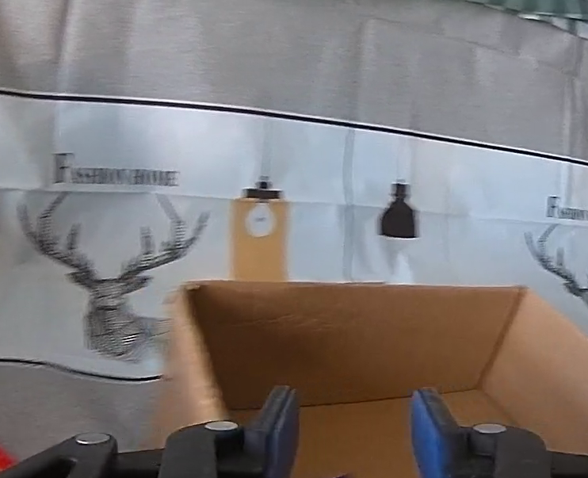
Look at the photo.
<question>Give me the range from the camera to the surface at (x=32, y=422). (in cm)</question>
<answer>36.4</answer>
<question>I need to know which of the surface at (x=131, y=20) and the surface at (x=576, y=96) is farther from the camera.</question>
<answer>surface at (x=576, y=96)</answer>
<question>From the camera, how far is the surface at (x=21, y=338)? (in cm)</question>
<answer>44.2</answer>
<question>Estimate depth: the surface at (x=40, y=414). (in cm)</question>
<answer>37.2</answer>
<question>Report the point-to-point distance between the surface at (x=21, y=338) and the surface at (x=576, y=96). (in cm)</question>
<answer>75.2</answer>
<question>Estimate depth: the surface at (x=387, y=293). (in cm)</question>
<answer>39.2</answer>
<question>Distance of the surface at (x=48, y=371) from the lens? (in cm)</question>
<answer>41.4</answer>
